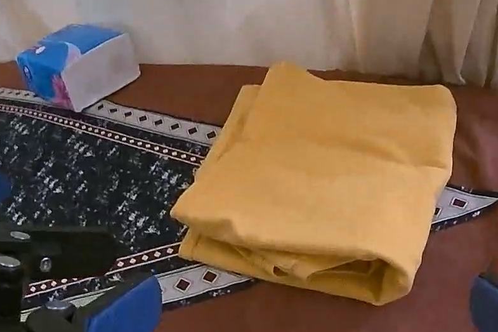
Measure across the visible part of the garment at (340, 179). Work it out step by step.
True size ≈ 16.8 cm
Edges: (211, 151), (435, 201)
Size in the image = √((435 - 211)² + (201 - 151)²) = 230 px
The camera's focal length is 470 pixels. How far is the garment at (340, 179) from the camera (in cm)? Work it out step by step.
Depth = focal length × true size / size in the image = 470 × 16.8 / 230 = 34.3 cm
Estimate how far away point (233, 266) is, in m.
0.296
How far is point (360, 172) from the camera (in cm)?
32.1
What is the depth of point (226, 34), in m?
0.473
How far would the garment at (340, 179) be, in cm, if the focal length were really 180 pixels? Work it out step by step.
Depth = focal length × true size / size in the image = 180 × 16.8 / 230 = 13.1 cm
